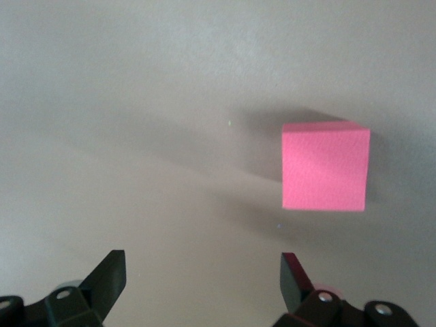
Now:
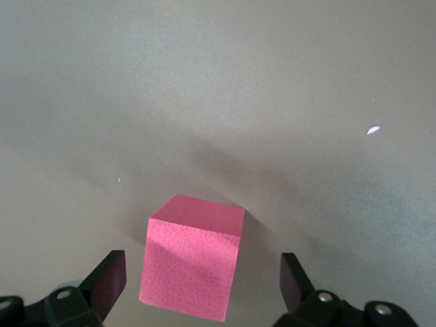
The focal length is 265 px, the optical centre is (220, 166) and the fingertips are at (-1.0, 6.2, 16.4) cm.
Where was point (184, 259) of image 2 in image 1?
[319, 163]
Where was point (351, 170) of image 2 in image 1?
out of view
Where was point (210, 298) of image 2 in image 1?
[347, 192]
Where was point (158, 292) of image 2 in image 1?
[299, 197]
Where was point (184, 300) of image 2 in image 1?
[324, 198]
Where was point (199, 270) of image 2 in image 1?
[334, 169]
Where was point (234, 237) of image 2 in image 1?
[363, 132]
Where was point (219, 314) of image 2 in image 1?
[358, 204]
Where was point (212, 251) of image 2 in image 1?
[344, 149]
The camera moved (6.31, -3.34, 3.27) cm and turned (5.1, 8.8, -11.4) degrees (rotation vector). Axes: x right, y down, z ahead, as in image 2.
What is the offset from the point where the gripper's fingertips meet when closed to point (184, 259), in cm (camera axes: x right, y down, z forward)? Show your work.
Same point in image 1: (319, 163)
Lens distortion: small
Without the rotation = (319, 163) rotated by (-5.1, -8.8, 11.4) degrees = (272, 201)
Disparity in x = 272 - 184 = 88 px
Pixels from centre = 272 - 220 = 52 px
Depth = (focal length · move right - pixels from centre · move ahead) / disparity = (265 · 6.31 - 52 · 3.27) / 88 = (1672.15 - 170.04) / 88 = 1502.11 / 88 = 17.1 cm
Right of the camera = (x - centre x) · depth / focal length = (184 - 220) · 17.1 / 265 = -2.3 cm
Down from the camera = (y - centre y) · depth / focal length = (259 - 166) · 17.1 / 265 = 6.0 cm
From the fingertips = (right, down, depth) - fingertips = (-2.3, 6.0, 17.1) - (-1.0, 6.2, 16.4) = (-1.3, -0.2, 0.7) cm
If I closed now, would that point be between the fingertips? maybe
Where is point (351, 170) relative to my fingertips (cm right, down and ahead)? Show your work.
Same point in image 1: out of view, so can't triangulate
Depth ≈ 20.2 cm
Right of the camera = (x - centre x) · depth / focal length = (351 - 220) · 20.2 / 265 = 10.0 cm
Down from the camera = (y - centre y) · depth / focal length = (170 - 166) · 20.2 / 265 = 0.3 cm
From the fingertips = (right, down, depth) - fingertips = (10.0, 0.3, 20.2) - (-1.0, 6.2, 16.4) = (11.0, -5.9, 3.8) cm
If I closed now, would that point be between the fingertips? no
